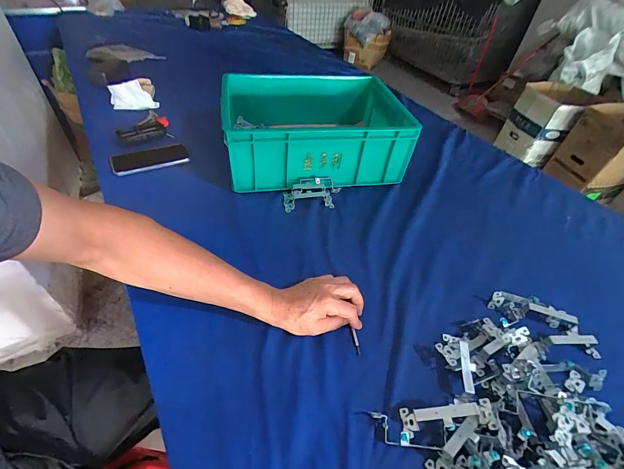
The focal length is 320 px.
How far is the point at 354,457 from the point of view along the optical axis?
0.362m

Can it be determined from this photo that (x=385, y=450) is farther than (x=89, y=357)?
No

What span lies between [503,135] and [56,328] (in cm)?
256.8

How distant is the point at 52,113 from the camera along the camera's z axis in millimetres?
1767

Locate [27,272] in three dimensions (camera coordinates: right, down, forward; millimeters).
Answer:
(-818, 109, 906)

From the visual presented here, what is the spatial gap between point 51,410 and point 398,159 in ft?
2.392

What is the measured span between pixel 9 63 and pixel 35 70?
0.674ft

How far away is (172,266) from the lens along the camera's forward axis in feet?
1.272

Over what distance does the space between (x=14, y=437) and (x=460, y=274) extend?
68.9 centimetres

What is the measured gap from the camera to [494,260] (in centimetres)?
59.1

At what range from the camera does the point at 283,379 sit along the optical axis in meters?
0.413

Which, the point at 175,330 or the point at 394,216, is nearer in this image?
the point at 175,330

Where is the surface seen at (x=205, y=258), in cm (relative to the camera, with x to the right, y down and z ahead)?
(-14.0, 3.1, 41.4)

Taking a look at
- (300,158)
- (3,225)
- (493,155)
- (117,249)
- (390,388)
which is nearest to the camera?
(3,225)

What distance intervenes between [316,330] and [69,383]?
38.5 cm

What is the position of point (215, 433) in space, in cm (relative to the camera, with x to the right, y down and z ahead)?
(-11.2, 22.9, 36.5)

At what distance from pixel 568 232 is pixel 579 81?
73.40 inches

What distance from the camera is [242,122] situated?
29.58 inches

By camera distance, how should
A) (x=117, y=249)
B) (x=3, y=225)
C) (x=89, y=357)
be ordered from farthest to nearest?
(x=89, y=357) > (x=117, y=249) > (x=3, y=225)

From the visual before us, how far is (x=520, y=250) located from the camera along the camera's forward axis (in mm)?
603

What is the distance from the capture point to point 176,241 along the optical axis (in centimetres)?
39.8

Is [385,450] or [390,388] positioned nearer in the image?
[385,450]

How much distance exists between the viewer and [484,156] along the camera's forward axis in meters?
0.859
